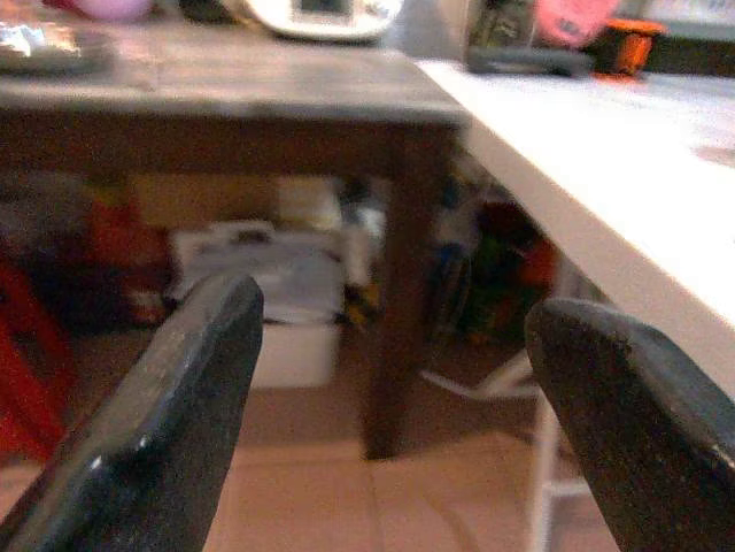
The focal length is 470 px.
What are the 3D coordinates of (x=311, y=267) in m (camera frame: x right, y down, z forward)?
(-0.133, -0.021, 1.031)

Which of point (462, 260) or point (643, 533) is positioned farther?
point (462, 260)

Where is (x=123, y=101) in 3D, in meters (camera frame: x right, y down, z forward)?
(-0.255, -0.180, 0.475)

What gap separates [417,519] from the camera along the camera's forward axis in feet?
2.84

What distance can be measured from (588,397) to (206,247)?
41.75 inches

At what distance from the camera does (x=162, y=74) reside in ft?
1.85

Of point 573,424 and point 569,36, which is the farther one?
point 569,36

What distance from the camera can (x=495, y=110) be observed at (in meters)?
0.55

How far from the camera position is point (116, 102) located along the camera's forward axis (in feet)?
1.56

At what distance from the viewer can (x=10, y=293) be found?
0.90 m

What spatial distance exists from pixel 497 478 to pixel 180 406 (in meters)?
1.00

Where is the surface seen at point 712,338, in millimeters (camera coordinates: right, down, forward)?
(174, 31, 237)

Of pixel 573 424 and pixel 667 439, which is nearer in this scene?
pixel 667 439

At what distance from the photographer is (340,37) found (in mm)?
817

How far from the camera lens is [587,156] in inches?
17.28

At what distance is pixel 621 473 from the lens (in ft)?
0.24

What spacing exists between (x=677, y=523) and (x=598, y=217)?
303 mm

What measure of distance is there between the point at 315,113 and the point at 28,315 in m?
0.82

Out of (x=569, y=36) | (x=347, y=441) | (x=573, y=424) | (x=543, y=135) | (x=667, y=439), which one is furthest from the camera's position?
(x=347, y=441)

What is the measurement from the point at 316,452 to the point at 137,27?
879 mm

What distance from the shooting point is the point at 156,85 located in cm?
51.8

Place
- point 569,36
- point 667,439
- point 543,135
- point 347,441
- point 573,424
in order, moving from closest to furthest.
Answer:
point 667,439
point 573,424
point 543,135
point 569,36
point 347,441

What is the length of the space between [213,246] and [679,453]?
1.08m
